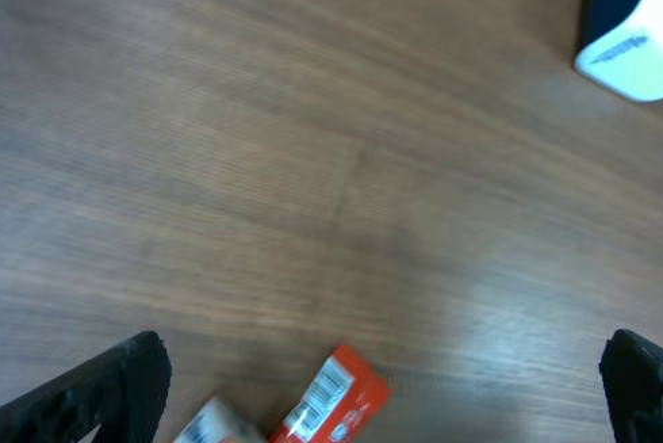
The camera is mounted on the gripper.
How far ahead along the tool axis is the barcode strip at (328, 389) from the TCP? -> The remaining forward travel before the fingers are even with the barcode strip at (328, 389) is 0.067 meters.
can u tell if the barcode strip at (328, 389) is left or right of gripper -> With respect to the fingers, the barcode strip at (328, 389) is located on the left.
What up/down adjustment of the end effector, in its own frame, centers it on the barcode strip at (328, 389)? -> The TCP, moving up or down in the tool frame to center on the barcode strip at (328, 389), needs to go 0.089 meters down.
